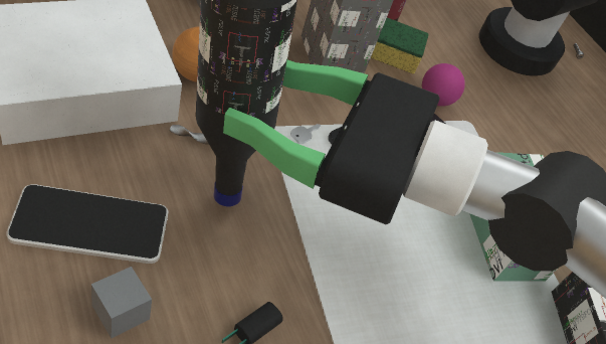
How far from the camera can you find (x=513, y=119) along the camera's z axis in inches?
36.38

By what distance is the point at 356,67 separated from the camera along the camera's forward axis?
874 millimetres

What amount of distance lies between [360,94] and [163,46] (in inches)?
10.74

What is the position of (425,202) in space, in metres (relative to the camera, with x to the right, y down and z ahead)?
(0.104, 0.026, 0.560)

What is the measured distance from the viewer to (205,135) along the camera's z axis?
1.985 feet

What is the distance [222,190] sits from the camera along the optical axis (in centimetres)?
68.2

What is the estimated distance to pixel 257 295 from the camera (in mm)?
650

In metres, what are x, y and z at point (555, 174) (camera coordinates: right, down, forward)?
(0.206, 0.002, 0.538)

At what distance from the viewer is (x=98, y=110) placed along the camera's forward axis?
71.1 centimetres

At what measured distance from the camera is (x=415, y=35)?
93.5 centimetres

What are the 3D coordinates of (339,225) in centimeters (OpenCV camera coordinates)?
(4.0, 6.0, 72.6)

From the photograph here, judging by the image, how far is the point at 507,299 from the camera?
0.71 metres

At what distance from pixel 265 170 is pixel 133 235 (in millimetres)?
177

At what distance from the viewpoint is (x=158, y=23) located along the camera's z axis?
879mm
